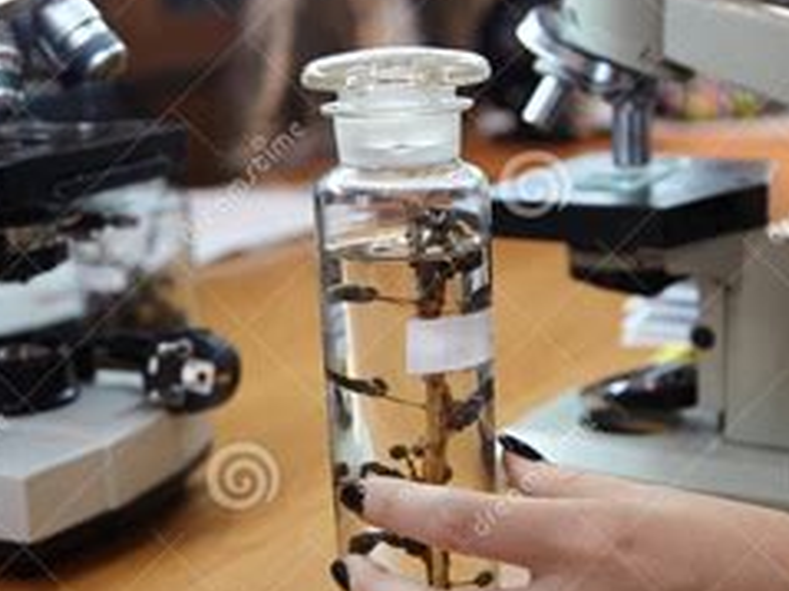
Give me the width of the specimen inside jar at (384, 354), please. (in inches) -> 2.3 inches
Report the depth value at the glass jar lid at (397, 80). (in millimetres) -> 765 millimetres
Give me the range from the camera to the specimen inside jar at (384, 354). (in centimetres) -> 77.4 centimetres
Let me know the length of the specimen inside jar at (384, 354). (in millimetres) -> 134 millimetres
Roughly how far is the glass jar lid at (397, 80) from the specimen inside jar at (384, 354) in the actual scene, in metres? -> 0.096 metres
